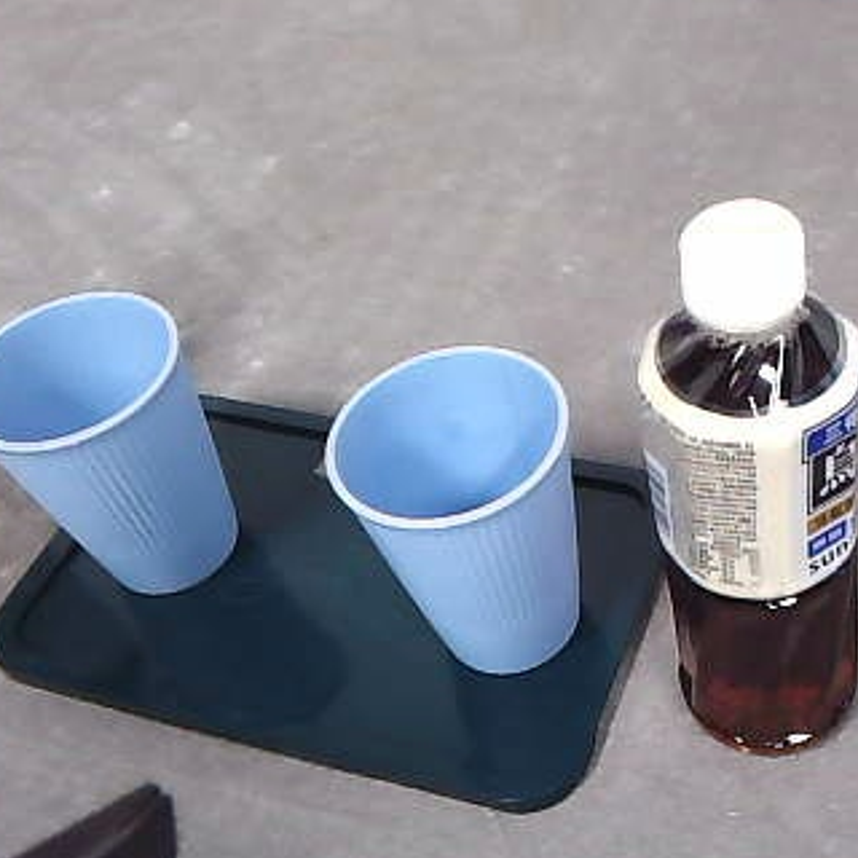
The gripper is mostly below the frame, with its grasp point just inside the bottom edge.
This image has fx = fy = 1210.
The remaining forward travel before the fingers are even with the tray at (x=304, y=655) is 33 cm.
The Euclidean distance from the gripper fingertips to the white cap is 20 cm.
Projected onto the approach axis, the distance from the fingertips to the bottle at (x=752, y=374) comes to 20 cm.
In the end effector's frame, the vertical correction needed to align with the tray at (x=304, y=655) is 15 cm down.
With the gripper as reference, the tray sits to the left.
